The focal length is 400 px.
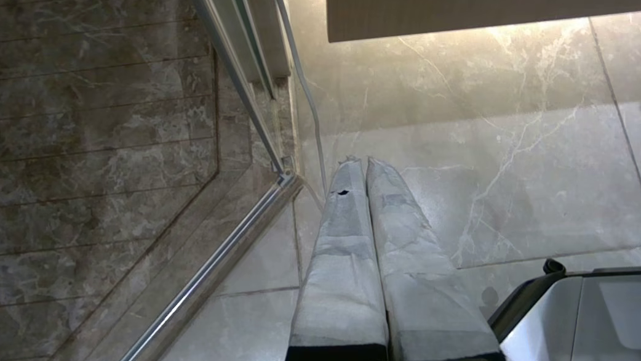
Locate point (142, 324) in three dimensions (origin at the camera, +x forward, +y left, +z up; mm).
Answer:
(590, 264, -215)

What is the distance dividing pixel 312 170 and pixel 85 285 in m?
0.393

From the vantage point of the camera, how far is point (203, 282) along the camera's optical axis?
0.599 metres

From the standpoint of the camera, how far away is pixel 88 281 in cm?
61.2

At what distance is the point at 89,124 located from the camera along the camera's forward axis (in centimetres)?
69.0

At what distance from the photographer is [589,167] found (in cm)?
66.1

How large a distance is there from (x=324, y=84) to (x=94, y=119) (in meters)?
0.401

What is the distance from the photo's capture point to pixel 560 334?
1.232 feet

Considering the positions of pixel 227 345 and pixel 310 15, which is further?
pixel 310 15

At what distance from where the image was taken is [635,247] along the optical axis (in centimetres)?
62.0

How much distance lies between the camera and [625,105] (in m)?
0.688

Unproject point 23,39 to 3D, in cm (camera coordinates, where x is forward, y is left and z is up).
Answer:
(74.3, 54.0, 25.6)

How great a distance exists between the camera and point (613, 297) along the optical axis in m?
0.381

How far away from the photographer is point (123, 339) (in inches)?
23.13

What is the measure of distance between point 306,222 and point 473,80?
1.288ft

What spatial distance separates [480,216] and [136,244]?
55.2 centimetres

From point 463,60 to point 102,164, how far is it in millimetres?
654

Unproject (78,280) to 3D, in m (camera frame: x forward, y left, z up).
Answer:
(0.614, 0.371, -0.154)

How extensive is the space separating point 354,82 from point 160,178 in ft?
1.220
